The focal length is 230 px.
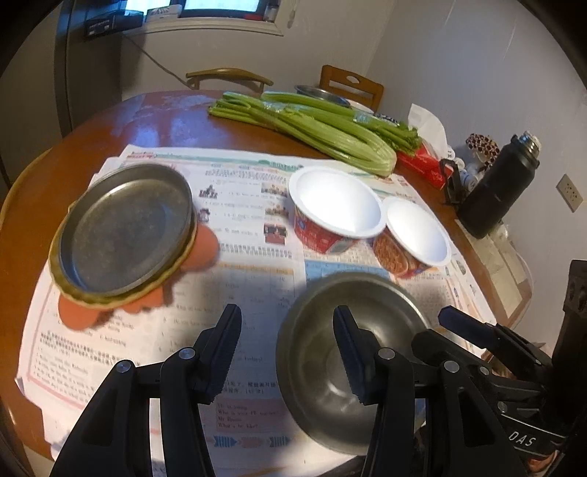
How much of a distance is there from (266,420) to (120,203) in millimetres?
233

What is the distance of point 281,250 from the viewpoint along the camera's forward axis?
0.754ft

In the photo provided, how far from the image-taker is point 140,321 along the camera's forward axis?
15.0 centimetres

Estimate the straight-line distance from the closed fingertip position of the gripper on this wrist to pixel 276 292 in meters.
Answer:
0.070

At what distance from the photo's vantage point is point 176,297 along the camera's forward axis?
0.565 feet

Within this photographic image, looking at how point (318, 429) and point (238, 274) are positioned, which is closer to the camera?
point (318, 429)

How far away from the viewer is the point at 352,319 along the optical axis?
0.344 ft

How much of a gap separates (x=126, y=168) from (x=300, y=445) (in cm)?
29.7

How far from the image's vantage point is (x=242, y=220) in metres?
0.243

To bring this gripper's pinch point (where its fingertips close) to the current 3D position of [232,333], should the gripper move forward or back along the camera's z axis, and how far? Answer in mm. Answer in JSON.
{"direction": "back", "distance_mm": 30}

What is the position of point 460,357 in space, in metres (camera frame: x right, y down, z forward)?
(0.094, 0.058, 0.087)

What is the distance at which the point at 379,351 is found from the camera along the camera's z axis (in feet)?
0.254

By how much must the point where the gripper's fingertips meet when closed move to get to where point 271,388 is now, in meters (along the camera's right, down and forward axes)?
(-0.014, 0.069, 0.018)

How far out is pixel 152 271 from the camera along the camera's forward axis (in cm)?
13.7

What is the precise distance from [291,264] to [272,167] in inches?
6.52

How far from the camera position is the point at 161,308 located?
163mm

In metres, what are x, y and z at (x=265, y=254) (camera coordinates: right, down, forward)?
(-0.024, 0.003, 0.222)

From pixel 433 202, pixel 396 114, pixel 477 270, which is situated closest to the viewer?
pixel 477 270

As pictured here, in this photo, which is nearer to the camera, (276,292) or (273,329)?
(273,329)

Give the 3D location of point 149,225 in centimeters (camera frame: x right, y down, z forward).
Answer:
(-12.5, -2.3, 17.4)

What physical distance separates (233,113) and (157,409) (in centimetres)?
49.9

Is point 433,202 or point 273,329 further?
point 433,202

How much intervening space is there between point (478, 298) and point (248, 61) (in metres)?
1.447

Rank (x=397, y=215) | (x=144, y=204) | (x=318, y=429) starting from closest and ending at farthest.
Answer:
(x=318, y=429)
(x=144, y=204)
(x=397, y=215)

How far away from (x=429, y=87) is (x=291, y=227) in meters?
1.173

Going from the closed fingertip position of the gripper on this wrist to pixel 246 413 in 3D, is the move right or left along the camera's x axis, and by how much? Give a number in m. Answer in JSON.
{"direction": "left", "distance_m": 0.031}

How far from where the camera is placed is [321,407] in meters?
0.147
